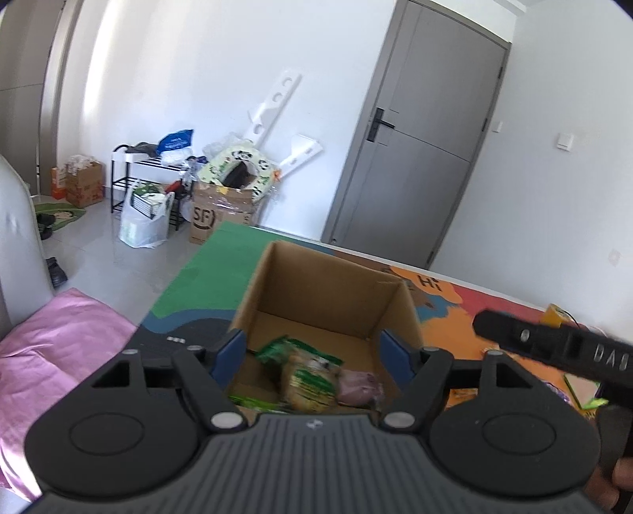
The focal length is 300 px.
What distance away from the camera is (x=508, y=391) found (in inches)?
2.46

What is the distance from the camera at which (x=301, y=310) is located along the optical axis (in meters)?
0.344

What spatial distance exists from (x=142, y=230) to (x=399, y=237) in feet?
5.658

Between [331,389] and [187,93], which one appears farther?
[187,93]

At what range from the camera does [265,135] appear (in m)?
1.746

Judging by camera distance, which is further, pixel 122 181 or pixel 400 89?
pixel 122 181

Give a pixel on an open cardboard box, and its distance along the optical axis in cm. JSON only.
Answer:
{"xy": [324, 285], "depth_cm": 32.7}

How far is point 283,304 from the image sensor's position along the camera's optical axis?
34.1 cm

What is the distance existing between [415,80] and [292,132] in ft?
2.868

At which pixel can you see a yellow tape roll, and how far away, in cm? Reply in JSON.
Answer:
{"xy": [553, 314], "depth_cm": 53.7}

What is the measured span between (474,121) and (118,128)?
8.486ft

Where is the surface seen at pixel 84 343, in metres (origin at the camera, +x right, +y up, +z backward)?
(-0.493, -0.168, -0.474)

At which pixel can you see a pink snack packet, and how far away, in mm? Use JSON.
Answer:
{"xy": [357, 386], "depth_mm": 263}

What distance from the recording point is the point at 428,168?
1817 mm

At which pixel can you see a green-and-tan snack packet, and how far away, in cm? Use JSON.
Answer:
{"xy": [309, 376], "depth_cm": 23.3}

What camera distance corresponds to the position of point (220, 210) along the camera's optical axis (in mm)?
1668

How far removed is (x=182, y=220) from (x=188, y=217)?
5.4 cm

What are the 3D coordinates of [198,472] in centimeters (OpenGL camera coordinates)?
(-2.1, -3.9, -4.2)

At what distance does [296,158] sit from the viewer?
170.5 cm

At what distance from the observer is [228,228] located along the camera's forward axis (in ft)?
1.755
